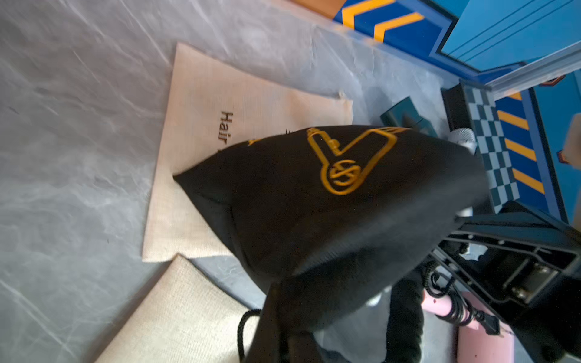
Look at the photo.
**Question:** Which is nearer to us in this shot, the spot at <519, 99> or the spot at <170, 136>?
**Answer:** The spot at <170, 136>.

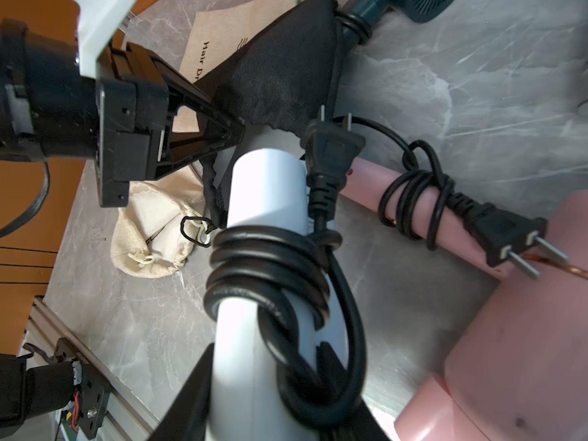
**Question:** Which is nearer to us in this shot, the spot at <481, 198> or the spot at <158, 418>?
**Answer:** The spot at <481, 198>.

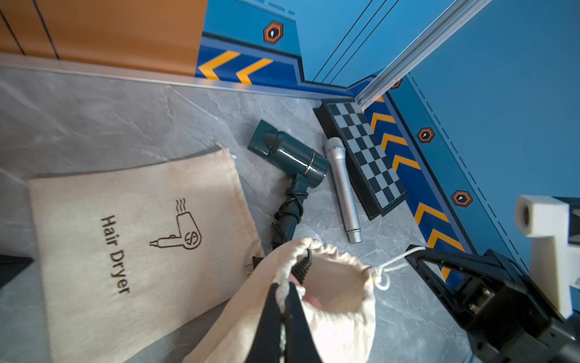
**Question:** Which is nearer to us in this shot, the spot at <269, 236> or the spot at <73, 197>?
**Answer:** The spot at <73, 197>.

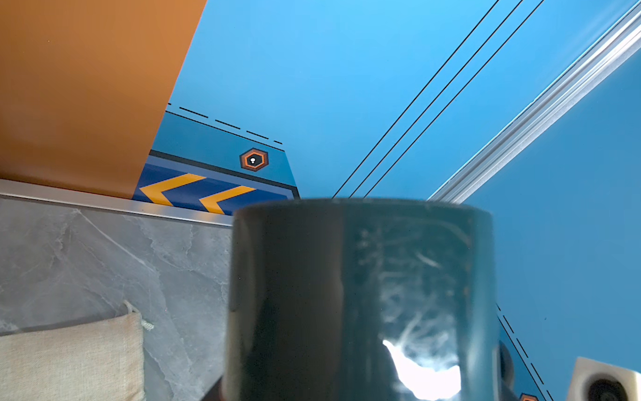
**Question:** Which is nearer to us in this shot, the spot at <547, 285> or the spot at <114, 60>?
**Answer:** The spot at <114, 60>.

